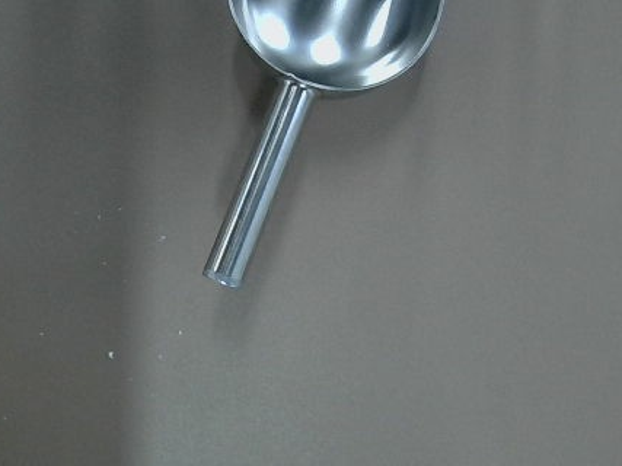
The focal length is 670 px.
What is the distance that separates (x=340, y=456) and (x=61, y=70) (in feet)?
0.804

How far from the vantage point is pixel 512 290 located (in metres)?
0.358

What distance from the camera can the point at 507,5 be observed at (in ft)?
1.130

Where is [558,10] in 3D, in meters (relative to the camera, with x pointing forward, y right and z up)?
(0.347, 0.126, 0.114)

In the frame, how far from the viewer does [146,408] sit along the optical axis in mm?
349

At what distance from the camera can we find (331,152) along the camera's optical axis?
0.344m

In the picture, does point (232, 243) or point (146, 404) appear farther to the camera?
point (146, 404)

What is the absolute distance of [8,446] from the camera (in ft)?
1.131

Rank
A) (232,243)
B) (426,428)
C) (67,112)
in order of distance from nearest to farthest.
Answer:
(232,243), (67,112), (426,428)

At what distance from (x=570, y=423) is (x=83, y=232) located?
0.902 ft

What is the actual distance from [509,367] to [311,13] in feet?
0.684

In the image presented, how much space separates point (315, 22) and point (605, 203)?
179 mm

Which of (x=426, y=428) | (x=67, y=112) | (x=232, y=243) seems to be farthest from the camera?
(x=426, y=428)

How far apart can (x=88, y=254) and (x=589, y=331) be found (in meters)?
0.265

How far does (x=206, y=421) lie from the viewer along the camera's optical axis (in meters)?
0.352

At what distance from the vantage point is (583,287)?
1.185 ft

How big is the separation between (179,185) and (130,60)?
0.067 metres

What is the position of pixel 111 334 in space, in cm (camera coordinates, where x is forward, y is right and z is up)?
(34.4, -10.3, -5.2)

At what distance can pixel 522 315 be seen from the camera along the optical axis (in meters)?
0.360

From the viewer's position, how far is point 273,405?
354 millimetres

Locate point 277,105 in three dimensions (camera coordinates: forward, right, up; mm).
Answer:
(295, -15, 56)

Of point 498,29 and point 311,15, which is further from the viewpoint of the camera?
point 498,29
